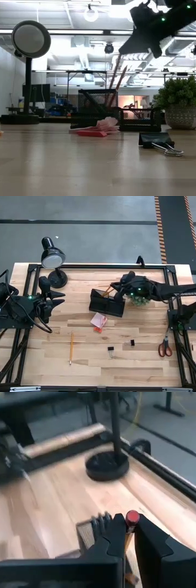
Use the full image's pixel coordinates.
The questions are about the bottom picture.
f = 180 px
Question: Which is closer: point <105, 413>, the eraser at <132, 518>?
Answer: eraser at <132, 518>

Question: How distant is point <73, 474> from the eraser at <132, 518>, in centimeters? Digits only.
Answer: 44.2

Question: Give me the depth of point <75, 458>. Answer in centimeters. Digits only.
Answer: 58.7

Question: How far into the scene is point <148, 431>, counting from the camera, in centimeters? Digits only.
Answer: 248.0

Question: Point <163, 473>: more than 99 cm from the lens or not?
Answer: no

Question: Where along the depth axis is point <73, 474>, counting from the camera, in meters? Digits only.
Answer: 0.521

